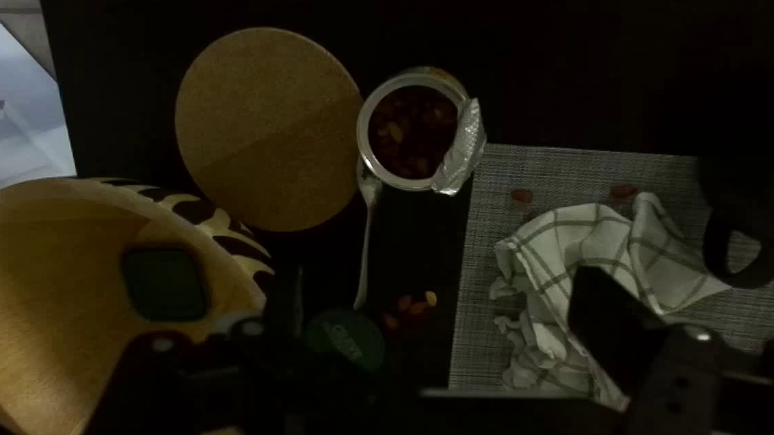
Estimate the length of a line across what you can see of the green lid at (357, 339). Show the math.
Physical span ≈ 8.3 cm
Edge pixels: (309, 320), (385, 351)
Span in pixels = √((385 - 309)² + (351 - 320)²) = 82 px
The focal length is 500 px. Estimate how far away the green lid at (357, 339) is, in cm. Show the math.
Depth = focal length · physical span / span in pixels = 500 · 8.3 / 82 = 50.6 cm
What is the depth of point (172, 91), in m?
0.459
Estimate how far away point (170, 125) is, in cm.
47.2
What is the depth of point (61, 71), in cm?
47.5
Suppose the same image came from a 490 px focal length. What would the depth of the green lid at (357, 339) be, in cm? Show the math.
Depth = focal length · physical span / span in pixels = 490 · 8.3 / 82 = 49.6 cm
